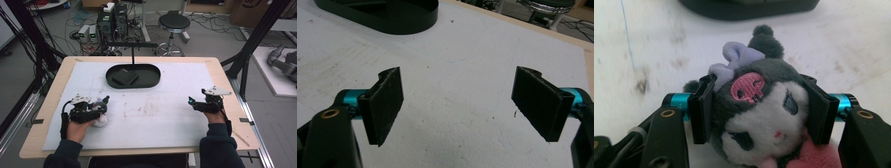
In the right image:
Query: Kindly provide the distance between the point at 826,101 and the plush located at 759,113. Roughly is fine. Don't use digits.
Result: thirty-four millimetres
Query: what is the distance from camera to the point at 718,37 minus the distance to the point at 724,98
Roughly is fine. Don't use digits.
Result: one hundred sixteen millimetres
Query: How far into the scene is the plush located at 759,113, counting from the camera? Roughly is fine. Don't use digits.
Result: eighty-two millimetres
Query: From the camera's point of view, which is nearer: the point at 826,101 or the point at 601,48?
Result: the point at 826,101
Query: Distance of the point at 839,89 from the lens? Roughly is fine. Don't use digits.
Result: one hundred ninety-seven millimetres
